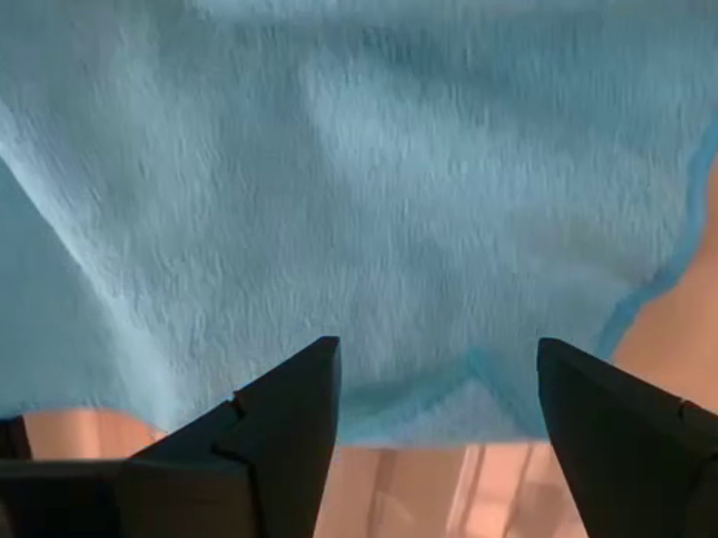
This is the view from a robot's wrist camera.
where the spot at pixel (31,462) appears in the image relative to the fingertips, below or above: Below.
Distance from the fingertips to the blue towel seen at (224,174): 0.067 metres.
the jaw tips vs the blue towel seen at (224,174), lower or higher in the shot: Lower.
